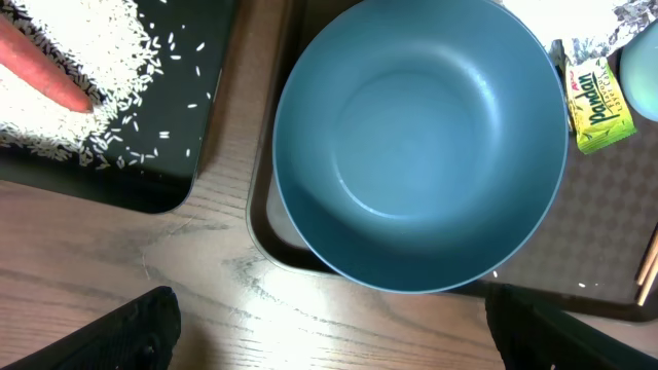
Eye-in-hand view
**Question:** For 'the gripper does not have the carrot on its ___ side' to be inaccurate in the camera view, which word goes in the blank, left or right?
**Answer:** left

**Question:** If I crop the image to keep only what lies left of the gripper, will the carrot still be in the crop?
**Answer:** yes

